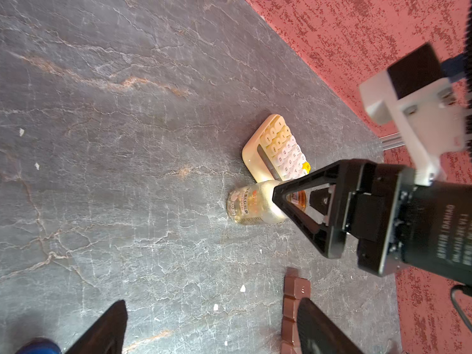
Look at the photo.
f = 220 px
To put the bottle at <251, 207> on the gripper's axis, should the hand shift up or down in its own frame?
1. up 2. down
2
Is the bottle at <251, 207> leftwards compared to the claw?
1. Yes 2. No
2
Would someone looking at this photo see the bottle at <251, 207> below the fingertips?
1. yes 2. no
2
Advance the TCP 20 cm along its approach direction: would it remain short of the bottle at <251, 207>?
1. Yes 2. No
2
